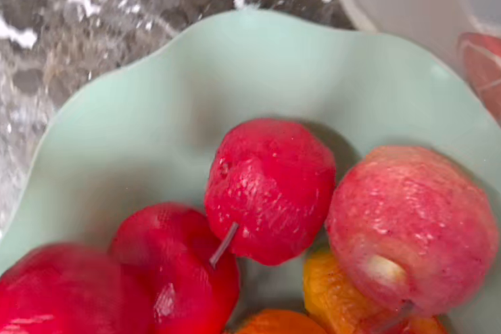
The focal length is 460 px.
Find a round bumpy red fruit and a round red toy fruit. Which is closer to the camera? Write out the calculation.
Round bumpy red fruit: at (162, 244), depth ≈ 18.5 cm
Round red toy fruit: at (410, 219), depth ≈ 15.6 cm
Compare the depths: 15.6 < 18.5
Answer: round red toy fruit
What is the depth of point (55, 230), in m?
0.190
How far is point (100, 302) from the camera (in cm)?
15.0
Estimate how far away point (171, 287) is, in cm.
17.9
